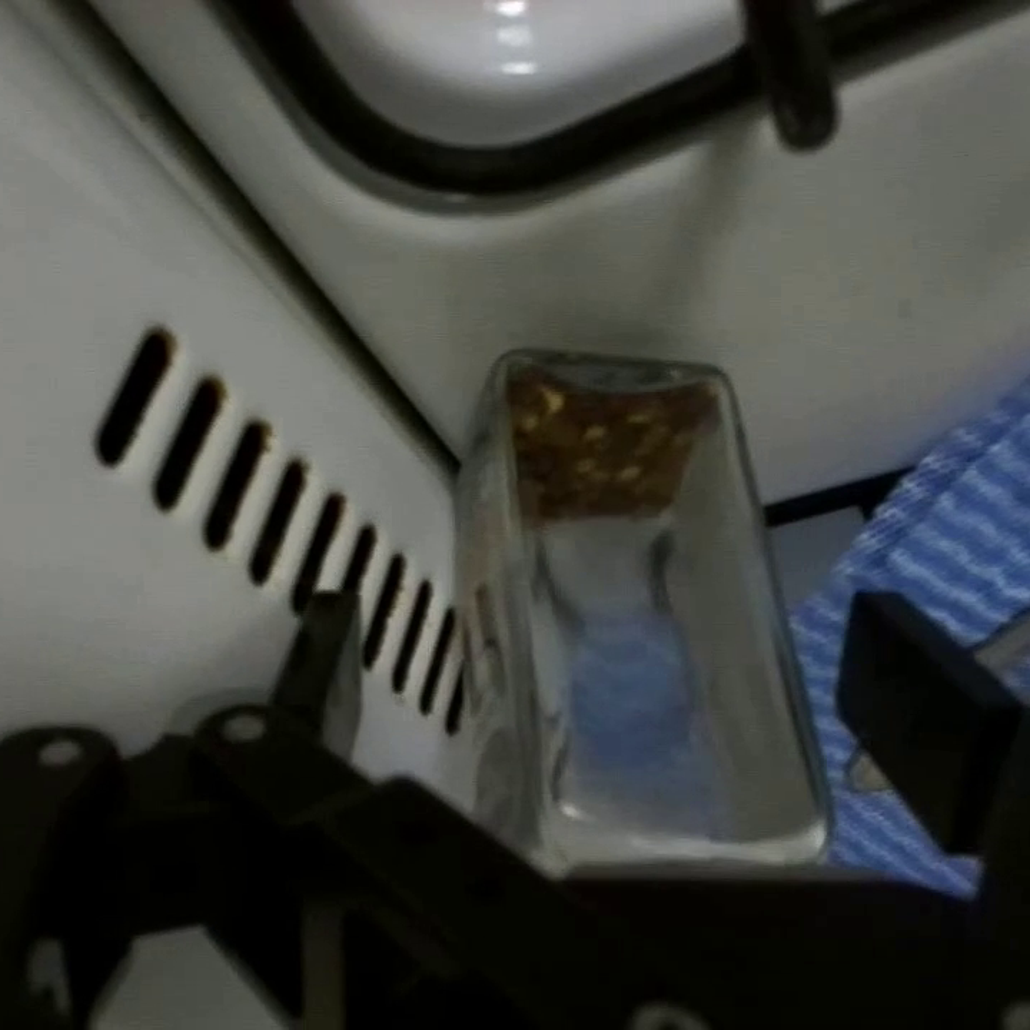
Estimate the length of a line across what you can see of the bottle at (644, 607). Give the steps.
True size ≈ 5.0 cm
Edge pixels: (459, 610), (781, 606)
Size in pixels = √((781 − 459)² + (610 − 606)²) = 322 px
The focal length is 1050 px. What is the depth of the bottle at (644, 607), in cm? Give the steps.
Distance = focal length × true size ÷ size in pixels = 1050 × 5.0 ÷ 322 = 16.3 cm
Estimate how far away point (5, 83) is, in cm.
11.7
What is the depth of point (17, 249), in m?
0.117
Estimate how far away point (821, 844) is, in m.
0.135
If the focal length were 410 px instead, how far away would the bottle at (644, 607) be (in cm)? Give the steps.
Distance = focal length × true size ÷ size in pixels = 410 × 5.0 ÷ 322 = 6.4 cm
